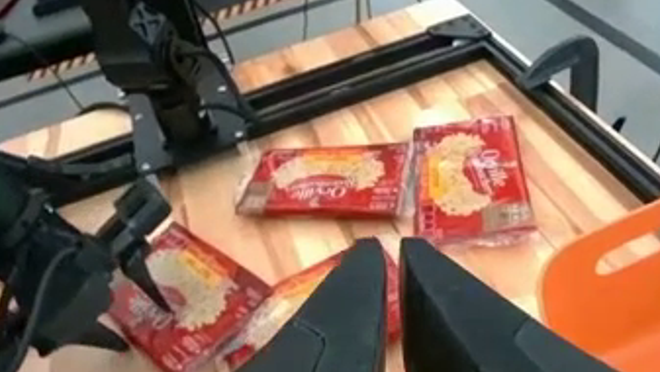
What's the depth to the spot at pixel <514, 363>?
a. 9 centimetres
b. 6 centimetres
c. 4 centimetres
b. 6 centimetres
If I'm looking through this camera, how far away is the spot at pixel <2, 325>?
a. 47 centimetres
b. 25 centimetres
a. 47 centimetres
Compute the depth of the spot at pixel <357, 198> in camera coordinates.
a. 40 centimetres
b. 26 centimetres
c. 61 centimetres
c. 61 centimetres
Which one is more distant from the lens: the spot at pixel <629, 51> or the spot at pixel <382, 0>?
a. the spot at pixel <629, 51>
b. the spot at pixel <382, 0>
b. the spot at pixel <382, 0>
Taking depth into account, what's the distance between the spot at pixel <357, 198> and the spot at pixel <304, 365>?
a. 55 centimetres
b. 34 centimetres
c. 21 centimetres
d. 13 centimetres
a. 55 centimetres
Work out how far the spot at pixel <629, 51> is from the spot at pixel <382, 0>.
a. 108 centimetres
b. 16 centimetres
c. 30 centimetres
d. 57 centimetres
a. 108 centimetres
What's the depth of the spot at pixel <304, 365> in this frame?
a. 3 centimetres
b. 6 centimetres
b. 6 centimetres
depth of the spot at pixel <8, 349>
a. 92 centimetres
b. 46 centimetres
b. 46 centimetres
